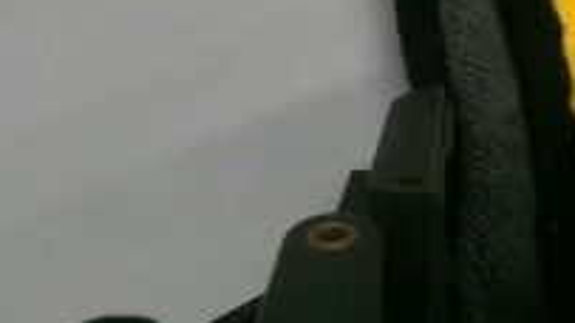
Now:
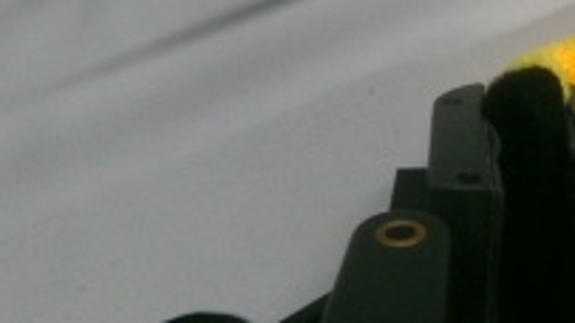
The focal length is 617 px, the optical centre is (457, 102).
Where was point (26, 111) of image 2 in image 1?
out of view
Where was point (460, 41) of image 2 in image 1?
out of view
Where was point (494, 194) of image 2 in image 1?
on the gripper
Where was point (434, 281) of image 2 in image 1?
on the gripper
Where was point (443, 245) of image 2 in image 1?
on the gripper
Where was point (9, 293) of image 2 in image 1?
out of view
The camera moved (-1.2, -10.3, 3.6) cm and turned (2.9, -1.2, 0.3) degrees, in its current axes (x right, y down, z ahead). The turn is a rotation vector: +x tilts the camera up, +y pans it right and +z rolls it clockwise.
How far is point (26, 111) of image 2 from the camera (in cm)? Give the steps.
Match in image 1: out of view, so can't triangulate
Depth: about 11.3 cm
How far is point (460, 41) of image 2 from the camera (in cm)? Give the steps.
Match in image 1: out of view, so can't triangulate
Depth: about 13.3 cm
